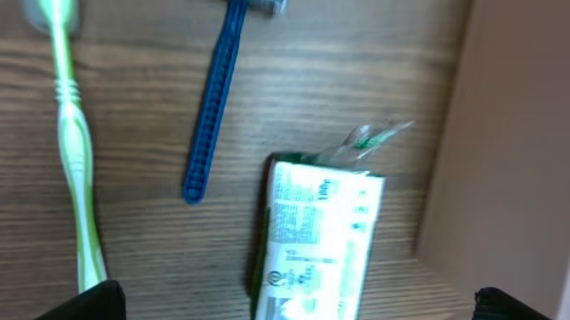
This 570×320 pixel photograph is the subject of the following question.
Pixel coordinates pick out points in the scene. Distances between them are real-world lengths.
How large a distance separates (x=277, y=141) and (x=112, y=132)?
8.3 cm

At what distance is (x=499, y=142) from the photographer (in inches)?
7.25

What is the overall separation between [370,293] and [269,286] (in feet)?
0.237

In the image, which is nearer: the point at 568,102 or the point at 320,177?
the point at 568,102

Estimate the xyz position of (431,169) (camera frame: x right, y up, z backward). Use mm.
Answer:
(87, -5, -230)

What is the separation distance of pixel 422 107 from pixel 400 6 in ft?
0.188

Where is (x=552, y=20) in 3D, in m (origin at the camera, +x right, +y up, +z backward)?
(0.117, 0.061, -0.165)

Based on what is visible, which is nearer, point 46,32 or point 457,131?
point 46,32

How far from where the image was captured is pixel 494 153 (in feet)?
0.612

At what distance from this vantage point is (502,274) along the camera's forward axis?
166 mm

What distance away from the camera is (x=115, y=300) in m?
0.092

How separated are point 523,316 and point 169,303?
0.182 meters

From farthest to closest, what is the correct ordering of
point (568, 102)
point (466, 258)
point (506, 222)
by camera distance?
point (466, 258) > point (506, 222) > point (568, 102)

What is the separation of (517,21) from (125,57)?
192mm

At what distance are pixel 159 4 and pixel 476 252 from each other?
0.196m

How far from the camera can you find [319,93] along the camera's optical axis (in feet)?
0.700

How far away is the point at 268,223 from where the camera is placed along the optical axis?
193mm

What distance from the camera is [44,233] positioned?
19.8 centimetres

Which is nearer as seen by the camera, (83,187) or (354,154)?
(83,187)

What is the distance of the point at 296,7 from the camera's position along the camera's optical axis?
0.206 meters

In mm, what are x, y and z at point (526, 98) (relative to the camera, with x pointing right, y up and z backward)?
(109, 28, -172)

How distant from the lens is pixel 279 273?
0.634 ft

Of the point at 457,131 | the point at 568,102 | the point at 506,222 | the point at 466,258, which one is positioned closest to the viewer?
the point at 568,102
